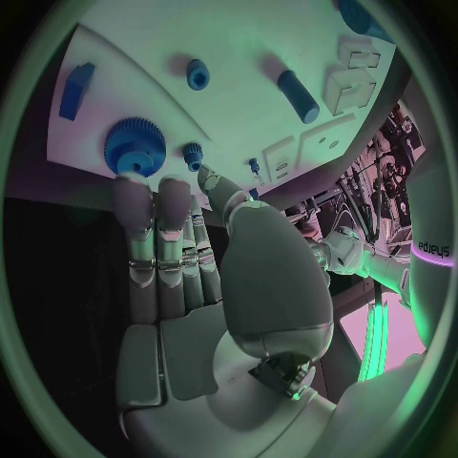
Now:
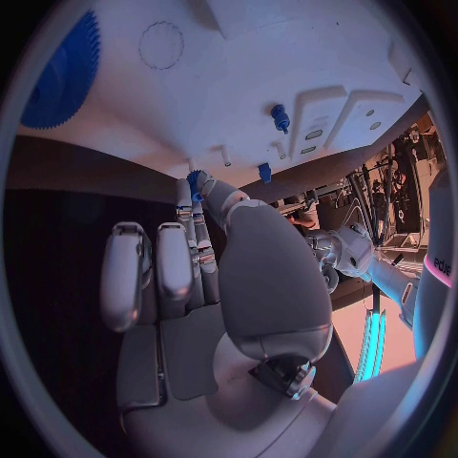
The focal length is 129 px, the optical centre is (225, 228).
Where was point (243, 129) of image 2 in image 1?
[234, 174]
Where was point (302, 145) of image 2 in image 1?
[276, 174]
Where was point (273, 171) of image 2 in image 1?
[260, 193]
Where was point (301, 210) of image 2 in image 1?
[303, 220]
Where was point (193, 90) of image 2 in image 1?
[205, 163]
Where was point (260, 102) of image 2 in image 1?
[240, 160]
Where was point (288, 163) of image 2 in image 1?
[271, 185]
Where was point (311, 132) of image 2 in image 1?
[278, 166]
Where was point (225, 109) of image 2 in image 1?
[222, 167]
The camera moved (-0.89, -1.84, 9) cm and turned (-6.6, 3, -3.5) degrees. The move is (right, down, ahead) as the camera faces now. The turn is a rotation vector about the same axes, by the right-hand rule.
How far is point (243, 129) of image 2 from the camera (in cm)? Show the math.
In image 1: (234, 174)
Lens distortion: too large to triangulate
Depth: about 11.3 cm
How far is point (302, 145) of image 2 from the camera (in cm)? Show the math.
In image 1: (276, 174)
Lens distortion: too large to triangulate
Depth: about 14.3 cm
